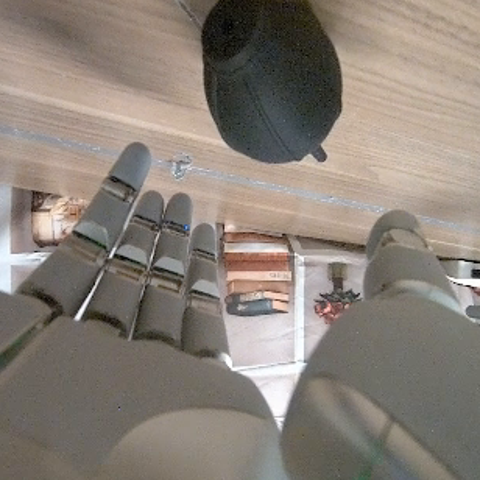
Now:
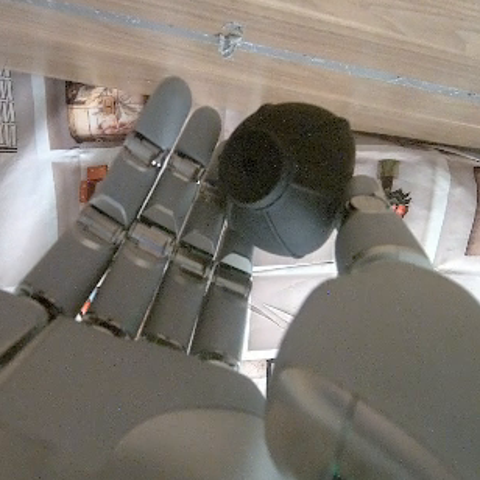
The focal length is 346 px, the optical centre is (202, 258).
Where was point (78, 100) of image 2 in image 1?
[44, 208]
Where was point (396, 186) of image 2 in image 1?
[347, 286]
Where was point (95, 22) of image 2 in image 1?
[60, 148]
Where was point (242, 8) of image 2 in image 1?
[188, 143]
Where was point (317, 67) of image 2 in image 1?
[260, 188]
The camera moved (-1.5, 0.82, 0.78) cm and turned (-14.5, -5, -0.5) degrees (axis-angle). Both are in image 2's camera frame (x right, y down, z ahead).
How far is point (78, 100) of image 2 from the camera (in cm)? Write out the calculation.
Match in image 1: (44, 208)
Lens distortion: small, but non-square pixels can throw off triangulation
Estimated depth ≈ 53.2 cm
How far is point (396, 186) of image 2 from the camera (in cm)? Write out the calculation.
Match in image 1: (347, 286)
Lens distortion: small, but non-square pixels can throw off triangulation
Estimated depth ≈ 63.8 cm
